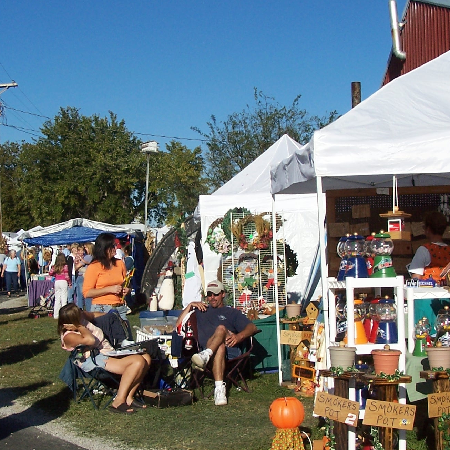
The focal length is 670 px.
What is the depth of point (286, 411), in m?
4.719
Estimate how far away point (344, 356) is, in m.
4.957
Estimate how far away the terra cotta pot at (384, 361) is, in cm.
462.5
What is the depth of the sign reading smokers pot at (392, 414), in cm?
427.0
